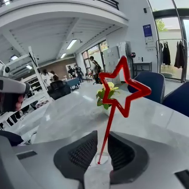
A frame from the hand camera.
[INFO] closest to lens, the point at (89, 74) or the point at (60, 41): the point at (60, 41)
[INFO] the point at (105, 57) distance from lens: 4.02 m
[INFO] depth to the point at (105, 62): 4.21 m
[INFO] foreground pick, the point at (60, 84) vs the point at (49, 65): the point at (60, 84)
